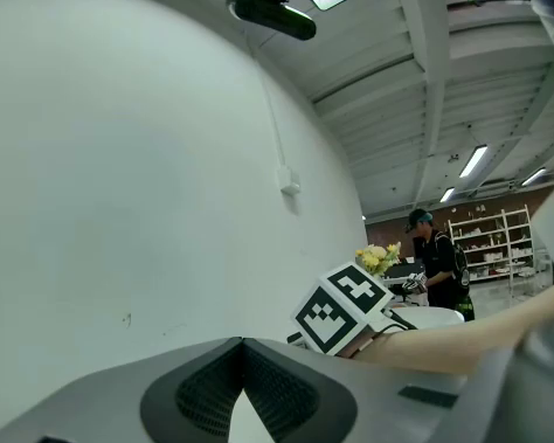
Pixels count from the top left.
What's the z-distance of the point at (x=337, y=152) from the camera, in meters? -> roughly 1.863 meters
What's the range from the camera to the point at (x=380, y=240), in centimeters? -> roughly 499.8 centimeters
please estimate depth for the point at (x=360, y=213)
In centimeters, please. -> roughly 218.6 centimeters
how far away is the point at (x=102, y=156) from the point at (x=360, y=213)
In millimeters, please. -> roughly 2380 millimeters
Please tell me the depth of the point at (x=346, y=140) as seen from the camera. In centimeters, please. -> roughly 234.6 centimeters
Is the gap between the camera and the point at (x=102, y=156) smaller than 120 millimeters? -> no
